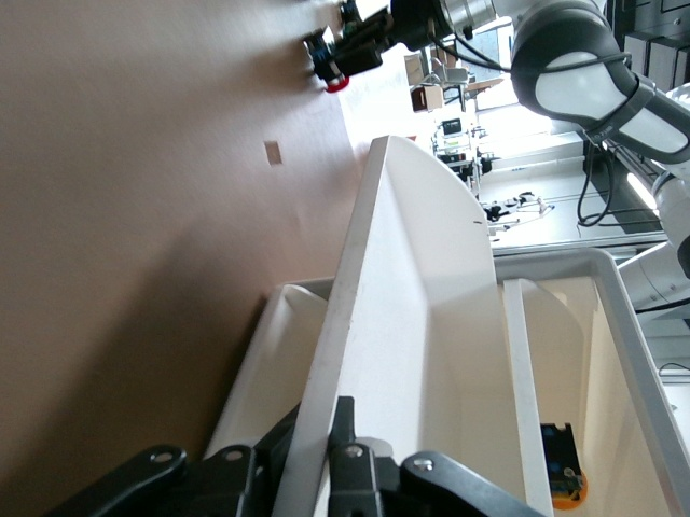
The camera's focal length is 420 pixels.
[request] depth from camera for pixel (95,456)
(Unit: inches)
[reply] 8.5 in
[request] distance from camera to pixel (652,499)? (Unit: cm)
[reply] 22.3 cm
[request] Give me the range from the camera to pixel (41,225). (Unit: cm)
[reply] 20.2 cm
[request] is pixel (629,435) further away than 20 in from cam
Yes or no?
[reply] no
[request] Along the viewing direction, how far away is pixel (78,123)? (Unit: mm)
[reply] 227 mm
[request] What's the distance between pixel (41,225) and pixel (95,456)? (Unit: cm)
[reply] 12.1 cm
